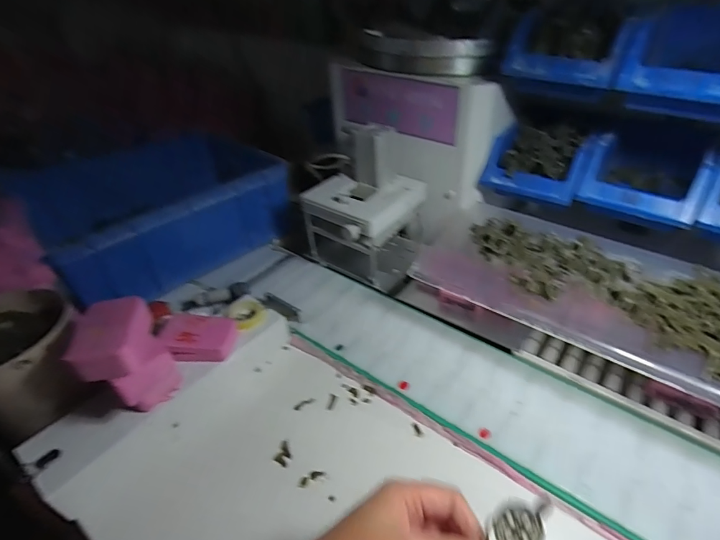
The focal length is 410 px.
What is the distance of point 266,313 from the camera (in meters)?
0.500

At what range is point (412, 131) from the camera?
1.907ft

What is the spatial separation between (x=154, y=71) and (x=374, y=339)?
1.102 meters

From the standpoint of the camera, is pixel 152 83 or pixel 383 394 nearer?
pixel 383 394

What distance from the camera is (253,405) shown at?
1.581 ft

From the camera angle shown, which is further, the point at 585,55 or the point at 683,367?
the point at 585,55

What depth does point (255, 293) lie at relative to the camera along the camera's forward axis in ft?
1.863

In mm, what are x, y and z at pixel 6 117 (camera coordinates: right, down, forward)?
(-737, -319, 918)

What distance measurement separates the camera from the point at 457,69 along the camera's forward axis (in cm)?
57.5

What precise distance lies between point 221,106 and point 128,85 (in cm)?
24.6

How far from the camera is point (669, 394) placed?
0.412 m

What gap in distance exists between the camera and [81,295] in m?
0.516

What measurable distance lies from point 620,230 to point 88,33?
4.308 feet

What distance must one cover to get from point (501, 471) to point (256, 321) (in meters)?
0.307

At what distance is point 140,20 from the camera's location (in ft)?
3.862

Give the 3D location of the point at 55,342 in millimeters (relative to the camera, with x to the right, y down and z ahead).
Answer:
(-275, 66, 395)

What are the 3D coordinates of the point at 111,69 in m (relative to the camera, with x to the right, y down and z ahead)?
(-0.639, -0.518, 1.115)

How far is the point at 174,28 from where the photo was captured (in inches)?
48.54

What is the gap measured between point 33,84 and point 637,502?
130.8 centimetres

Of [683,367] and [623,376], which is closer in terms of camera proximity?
[683,367]

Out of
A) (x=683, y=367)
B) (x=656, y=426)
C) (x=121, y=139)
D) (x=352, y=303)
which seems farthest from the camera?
(x=121, y=139)

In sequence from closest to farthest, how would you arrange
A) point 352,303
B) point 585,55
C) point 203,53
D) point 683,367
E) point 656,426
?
point 683,367, point 656,426, point 585,55, point 352,303, point 203,53

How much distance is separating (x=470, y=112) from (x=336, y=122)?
0.235 m
